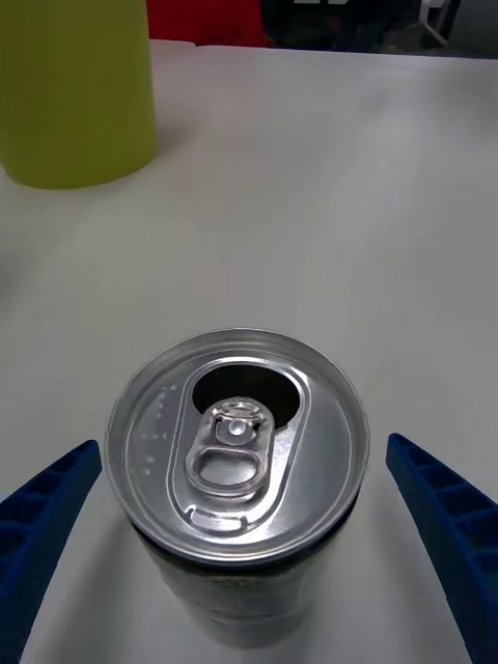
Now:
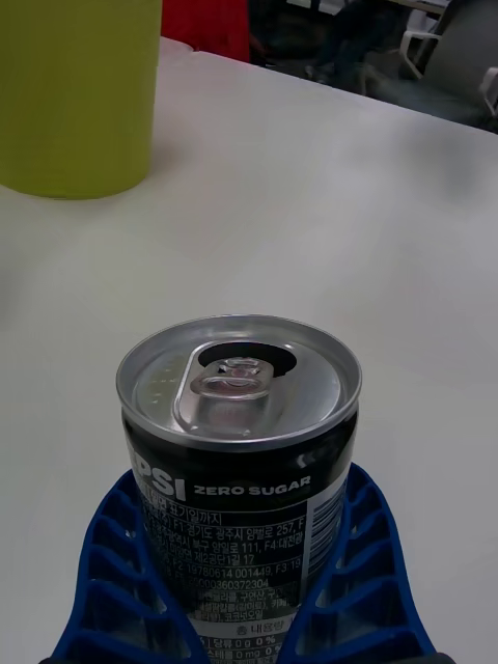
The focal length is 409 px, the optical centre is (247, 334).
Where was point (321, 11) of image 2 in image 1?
[330, 4]
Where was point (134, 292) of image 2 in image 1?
[140, 261]
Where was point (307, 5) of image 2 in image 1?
[316, 2]
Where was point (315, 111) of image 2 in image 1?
[327, 76]
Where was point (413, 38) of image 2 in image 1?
[431, 8]
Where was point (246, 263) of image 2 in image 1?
[258, 221]
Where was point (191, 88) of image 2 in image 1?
[196, 77]
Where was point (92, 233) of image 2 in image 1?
[99, 215]
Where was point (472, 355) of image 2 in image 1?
out of view
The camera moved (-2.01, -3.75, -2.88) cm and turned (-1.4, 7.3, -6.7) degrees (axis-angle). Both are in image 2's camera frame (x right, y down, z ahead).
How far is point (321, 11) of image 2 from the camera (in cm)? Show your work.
Match in image 1: (330, 4)
Lens distortion: small
Without the rotation = (330, 4) rotated by (1.4, -7.3, 6.7) degrees = (316, 4)
Disparity in y = 4 - 11 = -7 px, too small to triangulate
Estimated depth ≈ 269.1 cm
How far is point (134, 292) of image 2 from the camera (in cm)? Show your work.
Match in image 1: (140, 261)
Lens distortion: small
Without the rotation = (140, 261) rotated by (1.4, -7.3, 6.7) degrees = (92, 232)
Disparity in y = 232 - 292 = -60 px
Pixels from centre = 232 - 334 = -102 px
Depth = (focal length · move down - pixels from centre · move ahead) / disparity = (409 · (-3.75) - (-102) · (-2.88)) / (-60) = (-1533.75 - 293.76) / (-60) = -1827.51 / (-60) = 30.5 cm
